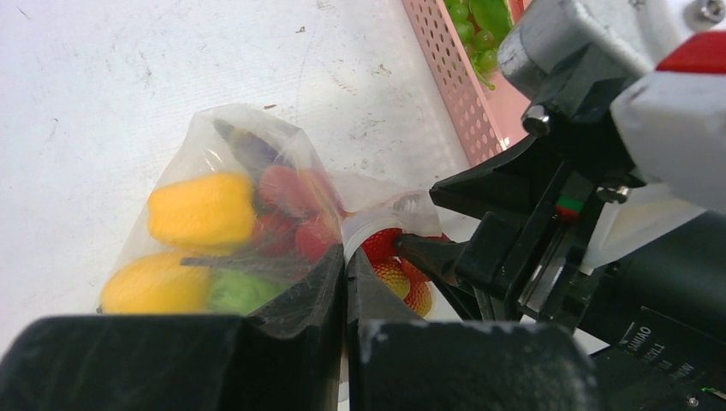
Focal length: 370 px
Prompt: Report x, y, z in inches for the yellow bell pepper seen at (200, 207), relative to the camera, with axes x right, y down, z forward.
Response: (-4.7, -0.1, 10.9)

